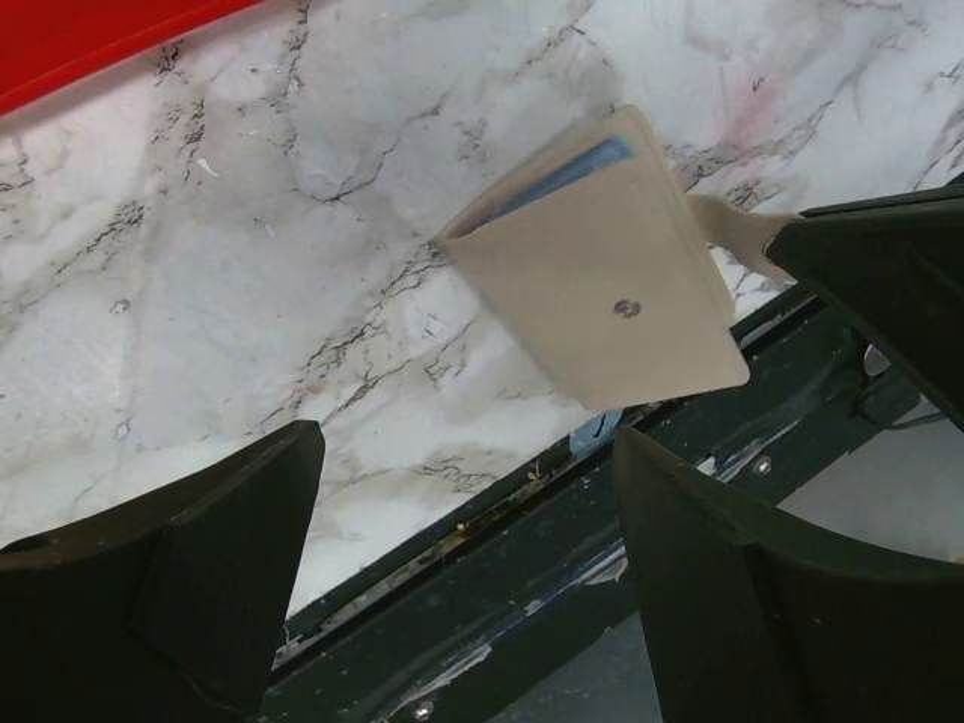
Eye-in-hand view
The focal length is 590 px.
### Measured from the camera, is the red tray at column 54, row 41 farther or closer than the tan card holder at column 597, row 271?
Closer

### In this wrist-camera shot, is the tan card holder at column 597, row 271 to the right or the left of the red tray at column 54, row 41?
Right

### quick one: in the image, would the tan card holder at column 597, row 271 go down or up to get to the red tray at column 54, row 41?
Up

